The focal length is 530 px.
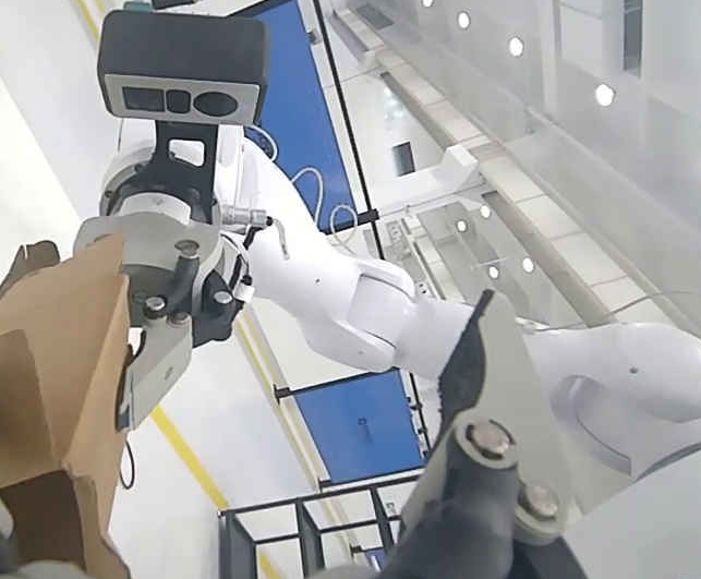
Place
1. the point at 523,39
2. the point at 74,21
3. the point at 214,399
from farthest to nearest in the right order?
1. the point at 523,39
2. the point at 214,399
3. the point at 74,21

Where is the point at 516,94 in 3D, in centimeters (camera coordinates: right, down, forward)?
(184.2, -220.9, 643.3)

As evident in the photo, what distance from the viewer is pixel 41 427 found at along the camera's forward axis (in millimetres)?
110

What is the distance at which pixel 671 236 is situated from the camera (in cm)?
521.9

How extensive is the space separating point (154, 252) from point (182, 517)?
2.135m

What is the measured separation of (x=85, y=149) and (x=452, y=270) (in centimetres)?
520.1

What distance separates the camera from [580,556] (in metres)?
0.433

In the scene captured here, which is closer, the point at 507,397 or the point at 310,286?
the point at 507,397

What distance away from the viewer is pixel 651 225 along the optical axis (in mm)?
5352

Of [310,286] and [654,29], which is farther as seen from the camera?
[654,29]

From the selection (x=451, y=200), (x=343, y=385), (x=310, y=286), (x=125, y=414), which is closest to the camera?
(x=125, y=414)

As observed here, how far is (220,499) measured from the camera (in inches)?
98.99

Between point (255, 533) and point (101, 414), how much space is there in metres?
2.919

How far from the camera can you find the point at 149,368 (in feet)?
0.583

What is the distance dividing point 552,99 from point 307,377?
398.6cm

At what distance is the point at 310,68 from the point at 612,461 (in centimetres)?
269.9

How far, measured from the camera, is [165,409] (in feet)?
7.058

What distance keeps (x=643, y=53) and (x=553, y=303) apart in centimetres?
246.3

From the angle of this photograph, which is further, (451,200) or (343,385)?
(451,200)

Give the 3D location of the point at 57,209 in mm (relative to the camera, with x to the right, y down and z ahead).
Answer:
(-333, -92, 542)

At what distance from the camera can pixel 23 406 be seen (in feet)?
0.364

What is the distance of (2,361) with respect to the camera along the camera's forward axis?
11.5 centimetres

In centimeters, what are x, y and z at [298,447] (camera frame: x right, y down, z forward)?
(-40.7, 125.6, 422.8)
